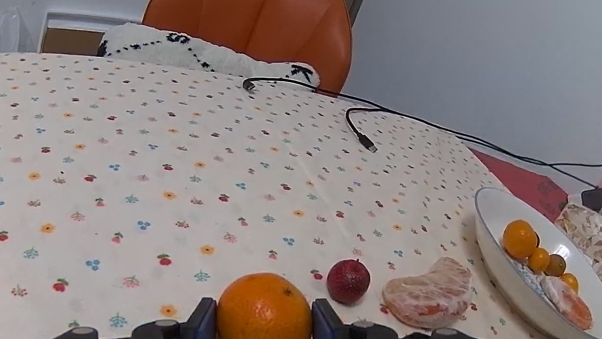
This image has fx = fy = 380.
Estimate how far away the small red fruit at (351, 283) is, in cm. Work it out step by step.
Real span ≈ 2.5 cm
Edges: (330, 268), (365, 293)
Span in pixels = √((365 − 330)² + (293 − 268)²) = 43 px
Depth = focal length × real span ÷ span in pixels = 380 × 2.5 ÷ 43 = 22.1 cm
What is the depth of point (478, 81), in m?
1.04
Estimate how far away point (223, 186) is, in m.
0.26
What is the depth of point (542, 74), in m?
0.82
